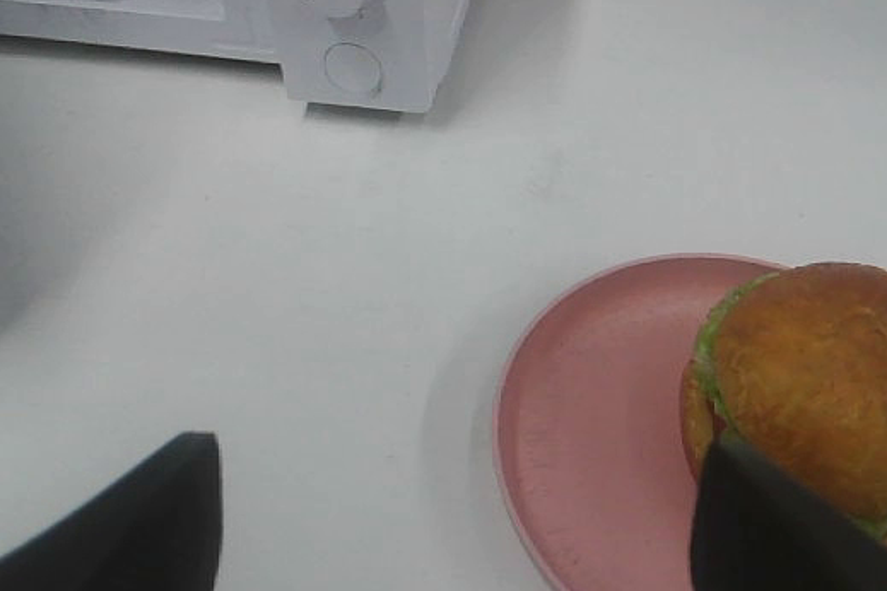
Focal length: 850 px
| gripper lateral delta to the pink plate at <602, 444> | right: 6.6 cm |
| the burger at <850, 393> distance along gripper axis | 14.3 cm |
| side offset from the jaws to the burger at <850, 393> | right: 12.7 cm |
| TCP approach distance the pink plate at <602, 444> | 22.6 cm |
